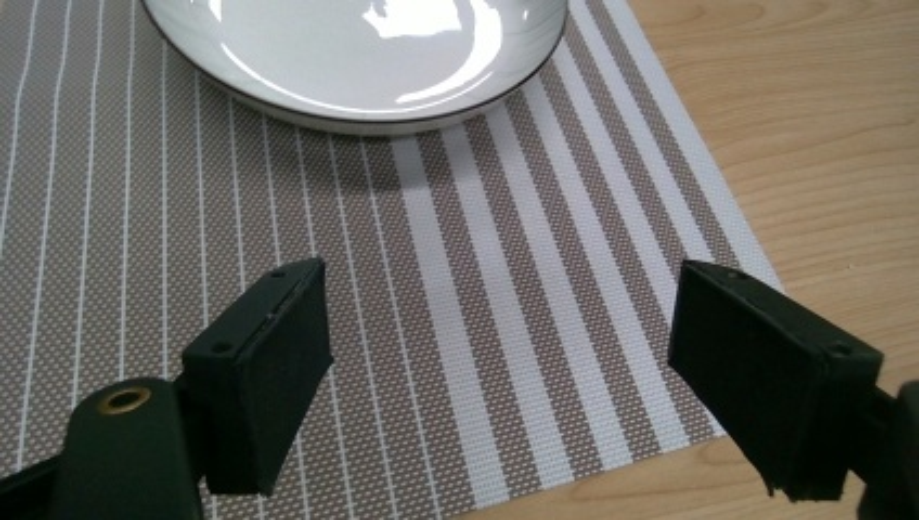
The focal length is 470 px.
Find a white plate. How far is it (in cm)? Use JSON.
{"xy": [350, 66], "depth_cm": 21.1}
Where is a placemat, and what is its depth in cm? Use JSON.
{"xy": [501, 230], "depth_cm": 19.1}
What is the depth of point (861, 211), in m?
0.23
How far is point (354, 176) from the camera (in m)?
0.19
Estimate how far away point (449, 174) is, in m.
0.20
